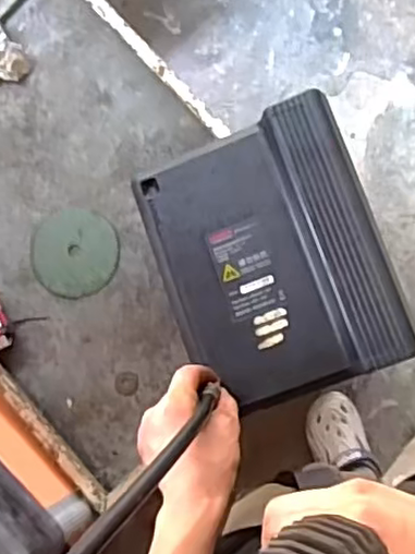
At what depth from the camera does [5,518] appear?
20.48 inches

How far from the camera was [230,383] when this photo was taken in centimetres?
62.0

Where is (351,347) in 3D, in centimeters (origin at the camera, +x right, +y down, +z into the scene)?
(12.5, 6.1, 59.7)

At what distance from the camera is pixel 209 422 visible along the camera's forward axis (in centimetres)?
53.5

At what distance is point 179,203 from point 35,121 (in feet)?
0.673

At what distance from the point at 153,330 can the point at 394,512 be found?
0.406m

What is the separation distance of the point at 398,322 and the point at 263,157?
19.1cm

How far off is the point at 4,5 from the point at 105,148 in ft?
0.603

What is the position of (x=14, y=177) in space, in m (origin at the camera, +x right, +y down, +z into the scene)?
(-0.200, -0.104, 0.739)

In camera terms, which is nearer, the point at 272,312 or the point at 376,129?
the point at 272,312

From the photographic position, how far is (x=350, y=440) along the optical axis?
4.033 feet

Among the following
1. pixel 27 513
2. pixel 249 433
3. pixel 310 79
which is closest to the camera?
pixel 27 513

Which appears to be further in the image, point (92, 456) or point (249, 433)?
point (249, 433)

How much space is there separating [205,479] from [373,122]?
962mm

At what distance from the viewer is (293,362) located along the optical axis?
61.5cm

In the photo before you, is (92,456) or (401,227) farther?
(401,227)

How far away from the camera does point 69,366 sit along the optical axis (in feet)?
2.364

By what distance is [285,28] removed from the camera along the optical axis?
133.5 cm

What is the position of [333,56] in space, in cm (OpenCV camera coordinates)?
(24.2, -42.2, 131.5)

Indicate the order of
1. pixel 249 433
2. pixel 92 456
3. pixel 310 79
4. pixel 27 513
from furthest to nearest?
pixel 310 79 > pixel 249 433 > pixel 92 456 > pixel 27 513

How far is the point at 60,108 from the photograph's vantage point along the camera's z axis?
2.428 ft

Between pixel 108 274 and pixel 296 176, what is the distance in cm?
22.6

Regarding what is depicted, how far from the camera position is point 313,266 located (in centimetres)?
61.7
